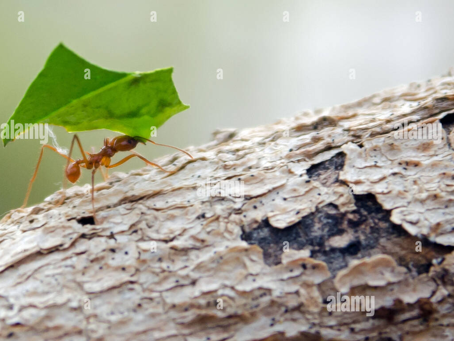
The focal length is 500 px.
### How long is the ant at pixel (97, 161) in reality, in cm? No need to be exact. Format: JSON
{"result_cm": 2}

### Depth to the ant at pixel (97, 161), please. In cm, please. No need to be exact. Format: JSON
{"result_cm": 6}

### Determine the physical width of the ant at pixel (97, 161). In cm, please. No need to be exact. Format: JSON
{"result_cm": 1}

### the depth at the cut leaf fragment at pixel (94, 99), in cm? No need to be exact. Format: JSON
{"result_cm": 4}

